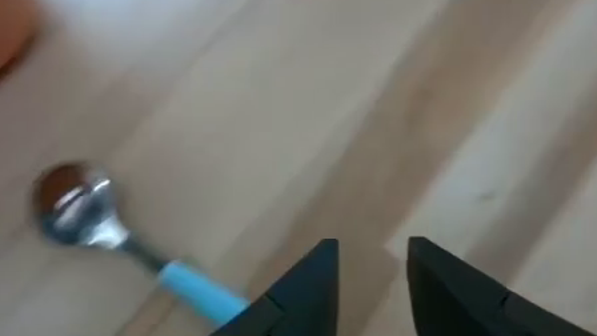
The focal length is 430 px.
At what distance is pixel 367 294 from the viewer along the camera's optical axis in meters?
0.152

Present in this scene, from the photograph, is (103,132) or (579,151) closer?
(579,151)

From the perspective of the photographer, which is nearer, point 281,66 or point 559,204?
point 559,204

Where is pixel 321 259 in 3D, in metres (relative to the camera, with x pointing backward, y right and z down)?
(-0.089, 0.005, 0.019)

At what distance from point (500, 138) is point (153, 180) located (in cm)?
13.8

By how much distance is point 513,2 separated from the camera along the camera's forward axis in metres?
0.184

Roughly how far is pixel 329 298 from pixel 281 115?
11.3cm

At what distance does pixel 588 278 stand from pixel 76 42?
23.1cm

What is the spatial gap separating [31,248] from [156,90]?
7.8 cm

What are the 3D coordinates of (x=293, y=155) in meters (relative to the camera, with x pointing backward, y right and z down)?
(-0.173, -0.001, -0.005)

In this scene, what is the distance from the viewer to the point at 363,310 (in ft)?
0.494

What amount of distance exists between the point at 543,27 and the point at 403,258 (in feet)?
0.386

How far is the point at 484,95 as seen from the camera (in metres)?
0.172

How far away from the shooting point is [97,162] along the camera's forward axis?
18.2cm

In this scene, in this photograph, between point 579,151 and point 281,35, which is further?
point 281,35

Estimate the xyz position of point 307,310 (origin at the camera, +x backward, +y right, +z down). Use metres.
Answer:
(-0.067, 0.001, 0.022)

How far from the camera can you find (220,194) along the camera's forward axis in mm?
171

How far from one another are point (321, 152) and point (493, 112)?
71mm

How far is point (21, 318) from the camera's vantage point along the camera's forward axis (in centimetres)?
16.5

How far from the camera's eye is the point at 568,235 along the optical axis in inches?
5.90

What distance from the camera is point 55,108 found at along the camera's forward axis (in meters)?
0.192
